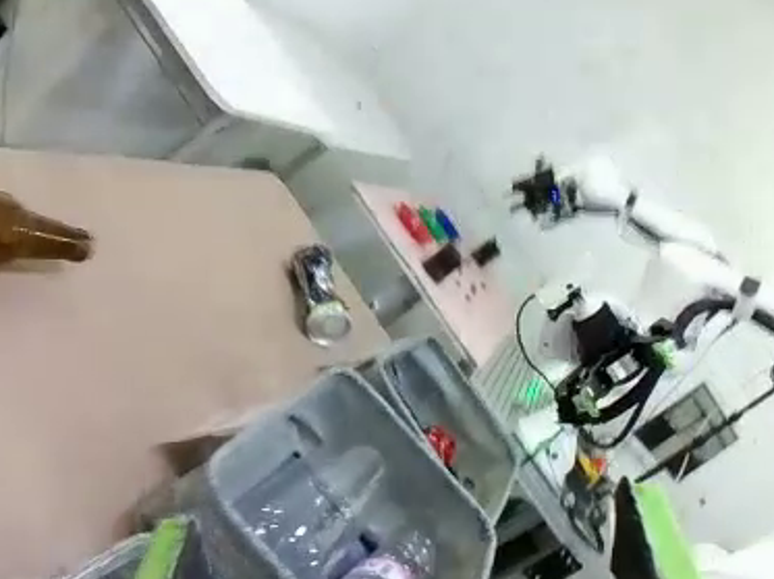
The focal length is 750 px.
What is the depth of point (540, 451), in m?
2.115
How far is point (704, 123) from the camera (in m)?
3.100
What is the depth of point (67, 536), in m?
0.418
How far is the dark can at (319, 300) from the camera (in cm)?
97.5
